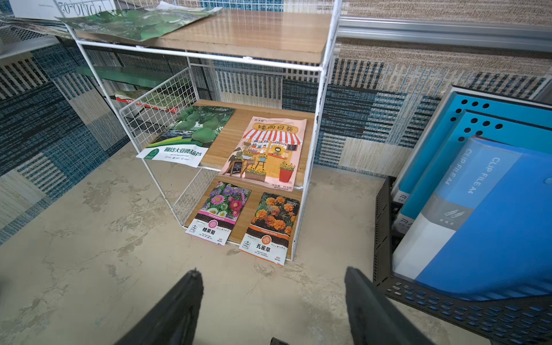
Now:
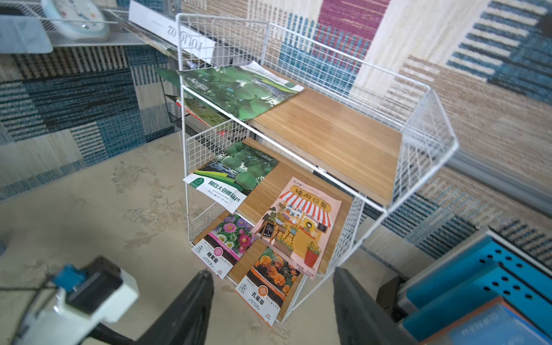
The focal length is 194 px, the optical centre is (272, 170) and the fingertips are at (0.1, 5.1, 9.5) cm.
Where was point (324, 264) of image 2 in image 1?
[300, 176]
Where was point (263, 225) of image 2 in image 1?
[231, 165]
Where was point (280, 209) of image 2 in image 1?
[245, 147]
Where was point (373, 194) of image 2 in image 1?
[302, 55]
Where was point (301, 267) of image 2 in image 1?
[277, 185]
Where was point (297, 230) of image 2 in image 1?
[266, 157]
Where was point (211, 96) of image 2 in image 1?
[105, 31]
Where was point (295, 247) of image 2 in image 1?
[268, 171]
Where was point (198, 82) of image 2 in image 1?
[88, 25]
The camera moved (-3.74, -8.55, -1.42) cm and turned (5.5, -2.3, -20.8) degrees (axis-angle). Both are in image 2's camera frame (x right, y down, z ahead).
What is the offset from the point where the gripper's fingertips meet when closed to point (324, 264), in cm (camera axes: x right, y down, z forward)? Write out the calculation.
In image 1: (300, 176)
Lens distortion: small, but non-square pixels can throw off triangulation
Depth by eye ≈ 30.4 cm
Right of the camera ≈ 8.1 cm
Down from the camera ≈ 13.7 cm
From the fingertips = (right, down, depth) − fingertips = (8.1, 13.7, 30.4) − (0.1, 5.1, 9.5) = (8.0, 8.6, 20.9) cm
Between the fingers? no
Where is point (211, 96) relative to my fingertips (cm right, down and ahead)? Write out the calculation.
In image 1: (105, 31)
Lens distortion: small
Without the rotation = (105, 31) rotated by (-5.5, 2.3, 20.8) degrees = (180, 17)
Disparity in y = 17 − 96 = -79 px
Pixels from centre = 17 − 170 = -153 px
Depth = (focal length × move down − pixels from centre × move ahead) / disparity = (194 × (-8.55) − (-153) × (-1.42)) / (-79) = (-1658.7 − 217.26) / (-79) = -1875.96 / (-79) = 23.7 cm
Right of the camera ≈ -7.5 cm
Down from the camera ≈ -8.5 cm
From the fingertips = (right, down, depth) − fingertips = (-7.5, -8.5, 23.7) − (0.1, 5.1, 9.5) = (-7.6, -13.6, 14.2) cm
Between the fingers? no
